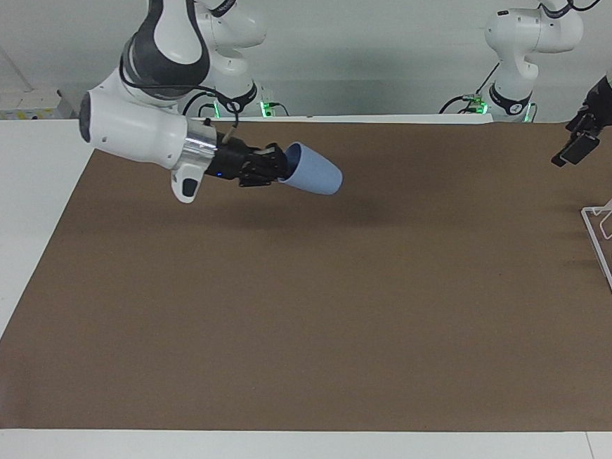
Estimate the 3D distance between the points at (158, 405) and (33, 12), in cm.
158.0
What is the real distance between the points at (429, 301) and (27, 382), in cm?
79.4
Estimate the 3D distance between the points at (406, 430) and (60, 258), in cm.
83.6
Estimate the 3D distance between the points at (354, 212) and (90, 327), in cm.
60.8
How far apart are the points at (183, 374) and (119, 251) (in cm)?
34.3
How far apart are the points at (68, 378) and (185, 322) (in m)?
0.223
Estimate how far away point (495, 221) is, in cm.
105.3
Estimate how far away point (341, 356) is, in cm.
85.8
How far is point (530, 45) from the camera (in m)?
1.131
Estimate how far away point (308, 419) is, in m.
0.788
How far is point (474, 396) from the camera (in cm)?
81.7
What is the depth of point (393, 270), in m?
0.973
